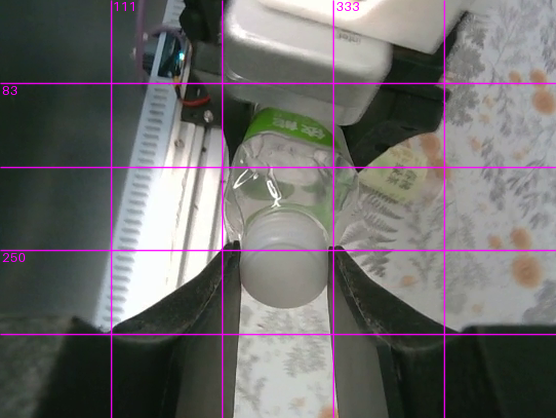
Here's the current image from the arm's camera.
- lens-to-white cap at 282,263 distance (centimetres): 13.8
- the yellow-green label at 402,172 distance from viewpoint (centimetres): 46.7
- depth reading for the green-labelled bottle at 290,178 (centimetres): 16.5
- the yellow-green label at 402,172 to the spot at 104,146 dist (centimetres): 36.1
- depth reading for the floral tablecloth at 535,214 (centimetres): 53.1
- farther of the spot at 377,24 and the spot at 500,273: spot at 500,273
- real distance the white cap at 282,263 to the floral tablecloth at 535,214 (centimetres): 52.4
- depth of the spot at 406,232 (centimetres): 50.6
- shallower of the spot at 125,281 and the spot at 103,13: spot at 125,281
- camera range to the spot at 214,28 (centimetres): 41.5
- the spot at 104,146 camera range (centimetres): 50.0
